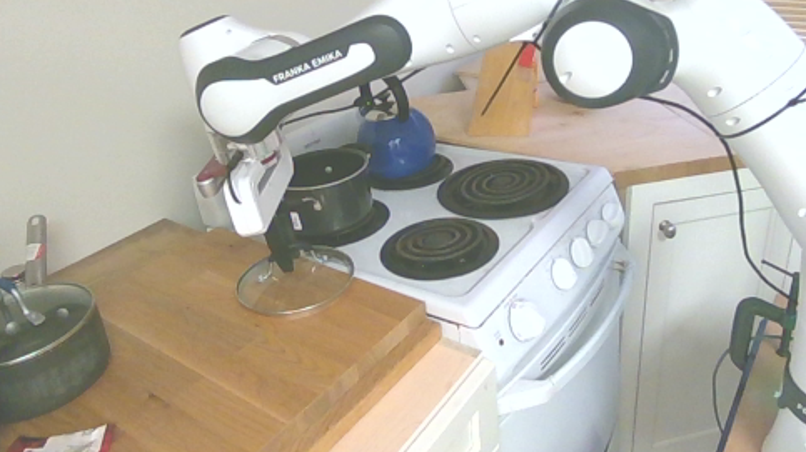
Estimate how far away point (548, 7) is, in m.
0.645
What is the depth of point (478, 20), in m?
0.654
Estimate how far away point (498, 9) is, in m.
0.645
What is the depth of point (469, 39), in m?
0.671
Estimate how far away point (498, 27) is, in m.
0.658
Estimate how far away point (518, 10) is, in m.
0.644
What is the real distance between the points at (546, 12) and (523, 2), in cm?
2.7
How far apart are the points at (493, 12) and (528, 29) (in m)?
0.043
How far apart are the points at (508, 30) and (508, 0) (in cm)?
3.4
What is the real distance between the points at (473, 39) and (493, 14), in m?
0.035
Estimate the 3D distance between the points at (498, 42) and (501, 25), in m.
0.025
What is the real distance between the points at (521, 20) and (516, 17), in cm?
0.7
